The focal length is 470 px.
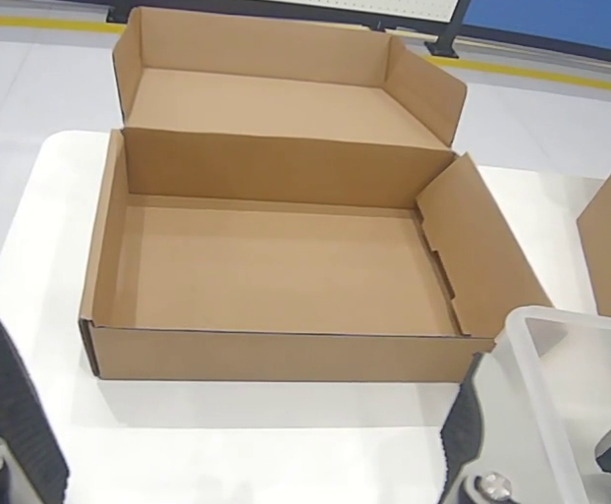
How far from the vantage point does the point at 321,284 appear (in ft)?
1.386

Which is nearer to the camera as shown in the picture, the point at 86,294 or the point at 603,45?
the point at 86,294

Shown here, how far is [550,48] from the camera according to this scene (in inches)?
94.50

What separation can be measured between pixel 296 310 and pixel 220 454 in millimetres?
141

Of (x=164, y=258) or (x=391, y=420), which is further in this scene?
(x=164, y=258)

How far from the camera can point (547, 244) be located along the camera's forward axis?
53.4 cm

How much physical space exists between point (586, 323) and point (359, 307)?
0.159m

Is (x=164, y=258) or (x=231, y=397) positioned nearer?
(x=231, y=397)

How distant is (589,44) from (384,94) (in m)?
2.253

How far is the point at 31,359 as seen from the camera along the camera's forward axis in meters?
0.307

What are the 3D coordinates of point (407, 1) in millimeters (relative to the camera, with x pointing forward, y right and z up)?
(2164, 397, 1003)

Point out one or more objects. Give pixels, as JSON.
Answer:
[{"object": "clear bin", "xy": [551, 403]}]

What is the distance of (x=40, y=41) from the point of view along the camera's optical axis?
1.726 meters

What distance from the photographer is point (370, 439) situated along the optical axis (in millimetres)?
326

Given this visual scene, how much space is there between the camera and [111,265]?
0.351 meters

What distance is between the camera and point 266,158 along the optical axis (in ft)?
1.451

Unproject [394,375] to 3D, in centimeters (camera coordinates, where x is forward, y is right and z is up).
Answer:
(35.3, 6.6, -9.1)

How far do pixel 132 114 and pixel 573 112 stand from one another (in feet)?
7.148
